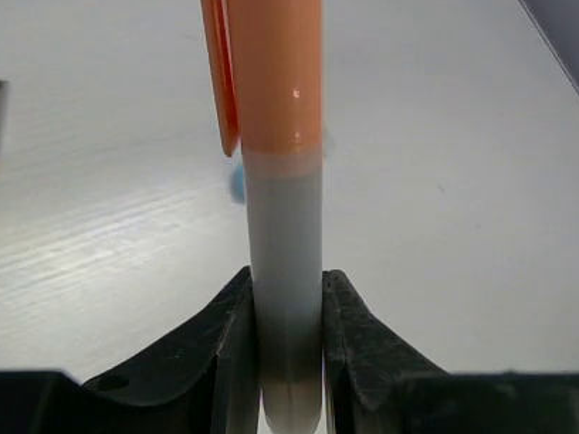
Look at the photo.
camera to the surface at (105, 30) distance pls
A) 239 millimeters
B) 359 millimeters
B
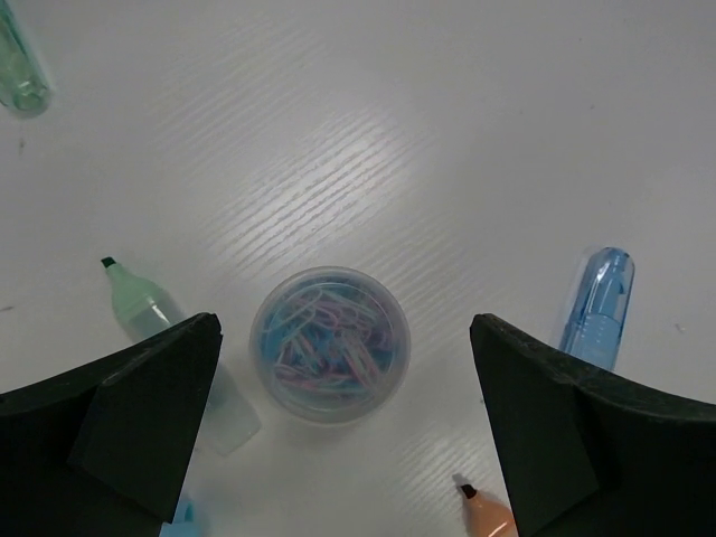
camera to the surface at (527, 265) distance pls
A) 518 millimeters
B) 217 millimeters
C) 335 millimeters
B
